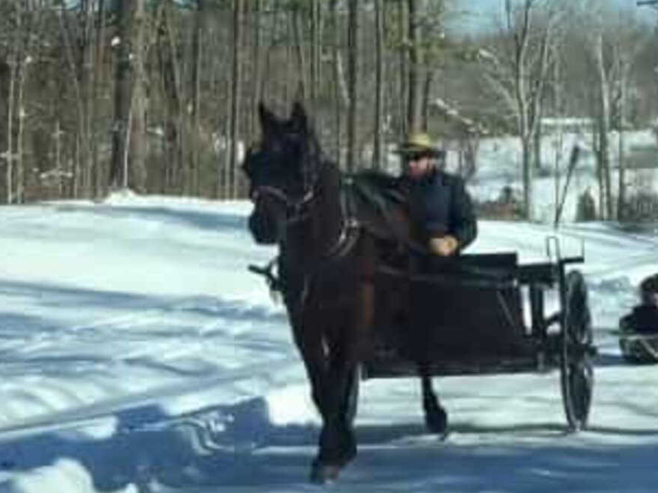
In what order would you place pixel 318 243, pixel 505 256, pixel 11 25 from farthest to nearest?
pixel 11 25 → pixel 505 256 → pixel 318 243

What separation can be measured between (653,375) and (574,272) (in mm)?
4229

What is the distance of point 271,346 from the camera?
21737 mm

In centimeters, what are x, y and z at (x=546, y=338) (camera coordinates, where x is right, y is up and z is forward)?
(147, -62, 1232)

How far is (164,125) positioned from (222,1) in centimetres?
617

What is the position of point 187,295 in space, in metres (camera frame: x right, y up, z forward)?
(-2.32, -0.81, 30.10)

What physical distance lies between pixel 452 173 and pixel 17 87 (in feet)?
151

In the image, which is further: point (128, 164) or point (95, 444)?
point (128, 164)

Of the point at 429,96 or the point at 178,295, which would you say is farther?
the point at 429,96

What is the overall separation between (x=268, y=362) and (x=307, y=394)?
13.5 ft

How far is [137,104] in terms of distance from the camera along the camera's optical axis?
47.5 metres

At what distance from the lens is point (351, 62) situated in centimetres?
4943

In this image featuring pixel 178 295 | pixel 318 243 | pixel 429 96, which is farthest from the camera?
pixel 429 96

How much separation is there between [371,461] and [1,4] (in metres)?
45.1

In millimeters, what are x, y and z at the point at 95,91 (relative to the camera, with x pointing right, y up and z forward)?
(-7153, 4750, 56121)

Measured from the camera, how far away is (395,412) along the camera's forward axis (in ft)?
47.9

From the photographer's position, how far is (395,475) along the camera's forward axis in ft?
35.5

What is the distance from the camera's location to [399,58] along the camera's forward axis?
215 ft

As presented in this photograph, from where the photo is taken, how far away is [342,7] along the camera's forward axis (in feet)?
222

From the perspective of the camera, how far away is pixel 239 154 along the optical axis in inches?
2503

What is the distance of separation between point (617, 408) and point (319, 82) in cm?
5265

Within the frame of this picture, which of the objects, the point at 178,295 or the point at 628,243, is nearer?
the point at 178,295

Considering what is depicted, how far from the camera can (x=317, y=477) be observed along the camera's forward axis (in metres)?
10.5
